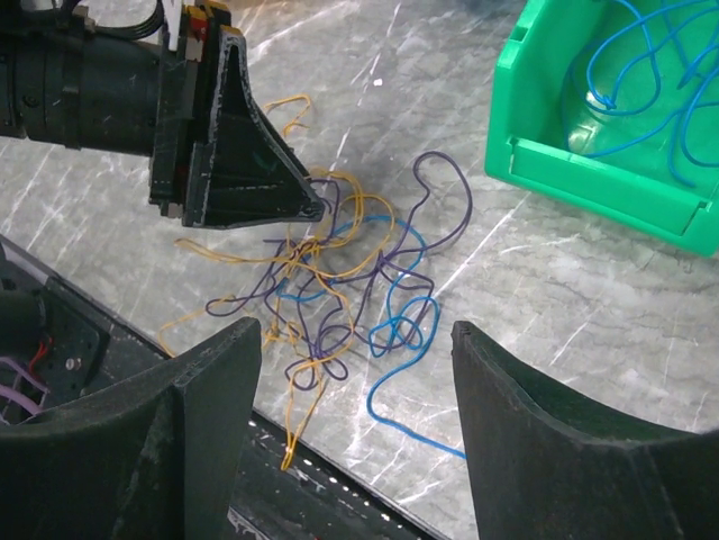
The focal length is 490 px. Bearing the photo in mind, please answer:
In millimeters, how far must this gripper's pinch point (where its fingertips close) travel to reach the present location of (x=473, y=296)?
166

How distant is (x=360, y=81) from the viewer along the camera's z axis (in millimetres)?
359

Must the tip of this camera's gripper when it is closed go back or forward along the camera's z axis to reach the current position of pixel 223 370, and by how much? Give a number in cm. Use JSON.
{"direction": "back", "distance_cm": 3.8}

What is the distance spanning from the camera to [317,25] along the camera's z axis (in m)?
0.385

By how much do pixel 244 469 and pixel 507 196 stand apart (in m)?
0.265

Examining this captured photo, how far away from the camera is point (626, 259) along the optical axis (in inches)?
10.36

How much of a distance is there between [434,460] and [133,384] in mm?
240

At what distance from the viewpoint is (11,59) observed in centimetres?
20.5

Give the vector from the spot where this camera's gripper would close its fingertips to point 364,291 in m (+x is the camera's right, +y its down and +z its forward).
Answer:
(0.005, -0.003, 0.184)

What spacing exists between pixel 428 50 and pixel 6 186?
1.665 feet

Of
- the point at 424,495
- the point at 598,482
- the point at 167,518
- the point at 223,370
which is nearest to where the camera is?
the point at 598,482

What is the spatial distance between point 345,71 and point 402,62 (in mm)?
47

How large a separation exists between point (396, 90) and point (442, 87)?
0.112ft

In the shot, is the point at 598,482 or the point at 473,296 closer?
the point at 598,482

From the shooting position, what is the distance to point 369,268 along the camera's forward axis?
1.099 feet

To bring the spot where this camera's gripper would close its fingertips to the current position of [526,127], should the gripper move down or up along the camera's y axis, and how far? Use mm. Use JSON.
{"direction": "up", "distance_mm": 97}

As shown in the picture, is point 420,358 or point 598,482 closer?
point 598,482

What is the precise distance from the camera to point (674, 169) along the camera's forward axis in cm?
25.5

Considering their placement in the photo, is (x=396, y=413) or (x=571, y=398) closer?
(x=571, y=398)

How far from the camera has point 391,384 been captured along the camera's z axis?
316 mm

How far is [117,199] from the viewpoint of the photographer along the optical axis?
1.532 ft

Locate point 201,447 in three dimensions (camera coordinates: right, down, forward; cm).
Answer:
(-3.1, 3.5, 9.8)

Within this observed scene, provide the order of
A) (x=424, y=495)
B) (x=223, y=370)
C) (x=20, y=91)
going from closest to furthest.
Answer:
(x=223, y=370) → (x=20, y=91) → (x=424, y=495)

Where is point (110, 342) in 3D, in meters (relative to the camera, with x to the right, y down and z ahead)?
(-0.223, 0.065, 0.442)

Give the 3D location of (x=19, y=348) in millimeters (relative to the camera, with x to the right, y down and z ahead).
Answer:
(-313, 72, 454)

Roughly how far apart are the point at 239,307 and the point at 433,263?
6.21 inches

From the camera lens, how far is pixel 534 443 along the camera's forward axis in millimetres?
70
